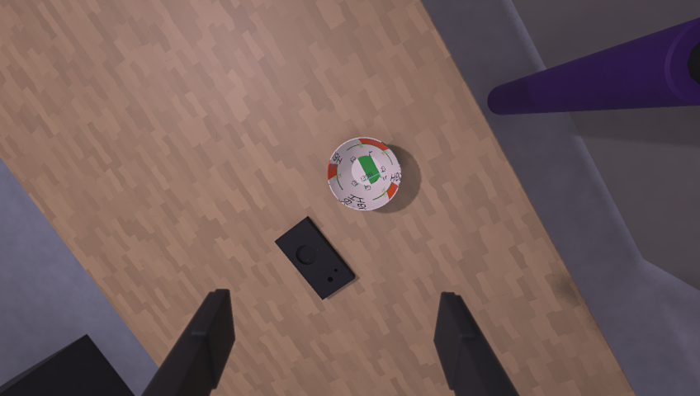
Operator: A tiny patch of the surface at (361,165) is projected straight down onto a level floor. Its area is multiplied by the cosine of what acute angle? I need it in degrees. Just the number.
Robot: 0
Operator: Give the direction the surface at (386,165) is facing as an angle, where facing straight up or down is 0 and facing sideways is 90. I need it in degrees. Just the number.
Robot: 53
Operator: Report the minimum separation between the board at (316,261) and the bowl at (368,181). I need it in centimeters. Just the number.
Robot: 6.5
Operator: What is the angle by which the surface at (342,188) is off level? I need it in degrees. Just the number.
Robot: 56
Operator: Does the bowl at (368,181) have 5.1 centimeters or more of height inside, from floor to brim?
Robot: nope
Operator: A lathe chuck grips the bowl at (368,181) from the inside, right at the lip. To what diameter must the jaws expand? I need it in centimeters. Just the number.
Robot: 8.5
